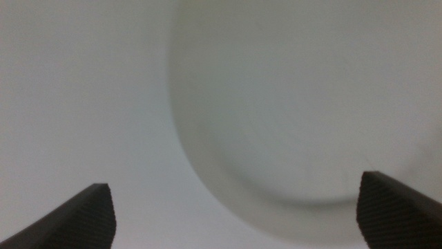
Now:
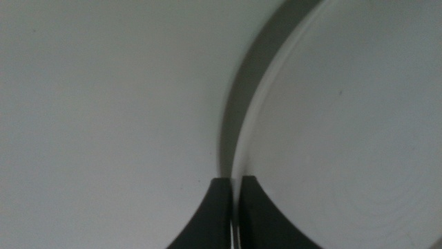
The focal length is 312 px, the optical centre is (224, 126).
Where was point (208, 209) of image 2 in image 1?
on the gripper
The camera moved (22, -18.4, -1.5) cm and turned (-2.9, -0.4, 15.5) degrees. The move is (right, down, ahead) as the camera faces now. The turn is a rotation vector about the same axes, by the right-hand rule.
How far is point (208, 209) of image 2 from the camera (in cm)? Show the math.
Same point in image 1: it moves with the camera, so can't triangulate
Depth by eye ≈ 9.8 cm
